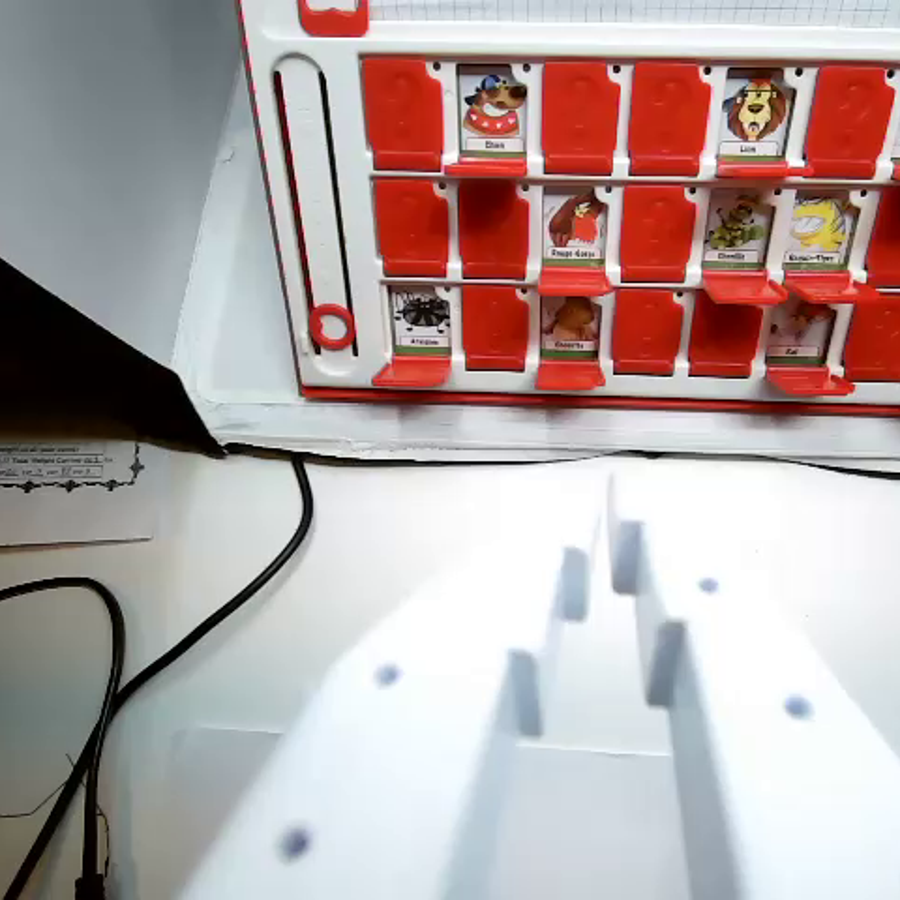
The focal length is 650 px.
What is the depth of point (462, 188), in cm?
24.8
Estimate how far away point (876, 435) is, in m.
0.287
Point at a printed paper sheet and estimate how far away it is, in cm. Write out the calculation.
Location: (34, 488)
Endpoints: (45, 443), (45, 544)
Size in the image = 544 - 443 = 101 px
Physical size ≈ 4.9 cm
Depth = focal length × physical size / size in the image = 650 × 4.9 / 101 = 31.5 cm
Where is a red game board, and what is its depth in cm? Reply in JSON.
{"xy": [662, 398], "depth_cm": 28.6}
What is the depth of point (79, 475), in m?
0.299
